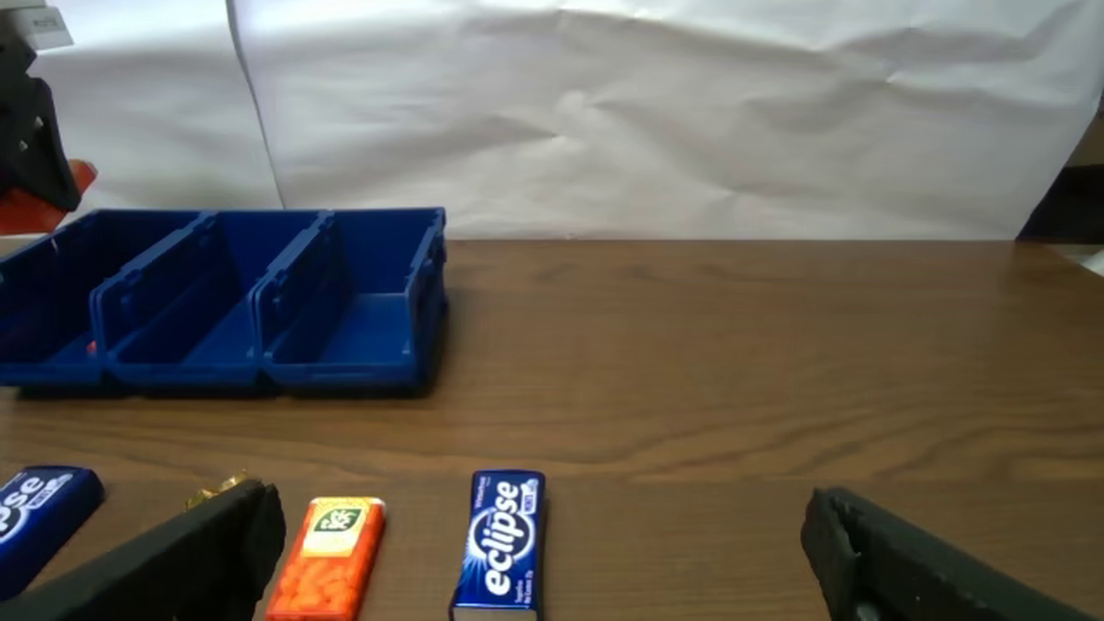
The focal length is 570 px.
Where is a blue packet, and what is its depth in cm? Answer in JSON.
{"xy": [504, 542], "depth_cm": 26.0}
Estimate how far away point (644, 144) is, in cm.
56.7
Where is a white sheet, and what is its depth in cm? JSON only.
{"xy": [583, 118], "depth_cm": 55.3}
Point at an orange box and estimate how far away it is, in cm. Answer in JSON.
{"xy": [323, 577], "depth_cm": 25.4}
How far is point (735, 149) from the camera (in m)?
0.57
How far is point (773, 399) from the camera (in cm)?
38.6
